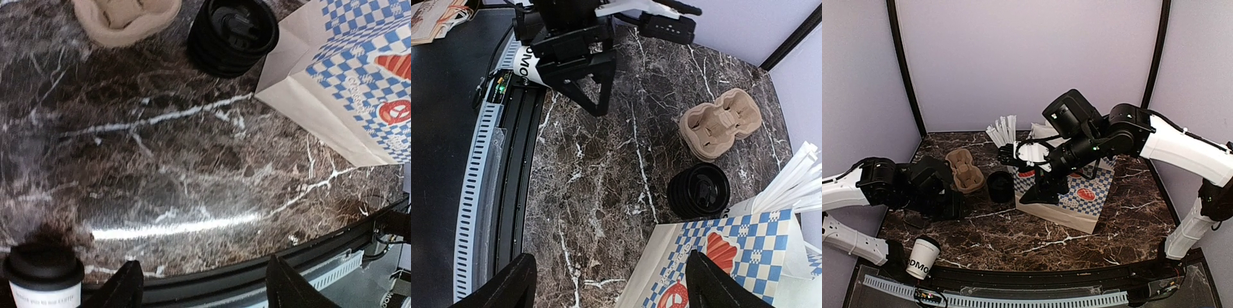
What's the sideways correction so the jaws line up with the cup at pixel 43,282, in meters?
left: 0.137 m
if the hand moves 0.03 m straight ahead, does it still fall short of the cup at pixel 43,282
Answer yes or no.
no
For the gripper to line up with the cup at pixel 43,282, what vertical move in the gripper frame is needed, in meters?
down: 0.068 m
